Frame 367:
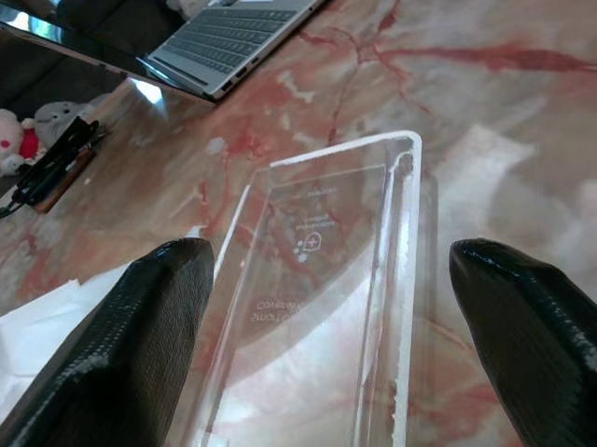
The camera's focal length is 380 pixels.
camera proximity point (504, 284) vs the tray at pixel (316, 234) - point (504, 284)
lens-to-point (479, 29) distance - 9.6 in
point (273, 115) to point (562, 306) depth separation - 10.1 in
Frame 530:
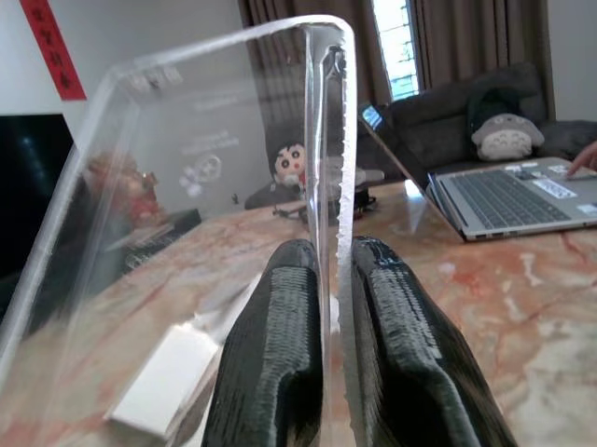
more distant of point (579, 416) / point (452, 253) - point (452, 253)
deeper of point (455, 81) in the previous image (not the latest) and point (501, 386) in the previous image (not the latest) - point (455, 81) in the previous image (not the latest)
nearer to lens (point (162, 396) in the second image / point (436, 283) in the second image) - point (162, 396) in the second image
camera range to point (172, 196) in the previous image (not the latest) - 13.1 in
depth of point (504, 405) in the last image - 10.2 in
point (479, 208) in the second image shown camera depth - 23.4 in
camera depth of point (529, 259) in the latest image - 17.2 in
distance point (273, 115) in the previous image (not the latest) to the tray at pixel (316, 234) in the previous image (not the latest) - 5.8 in
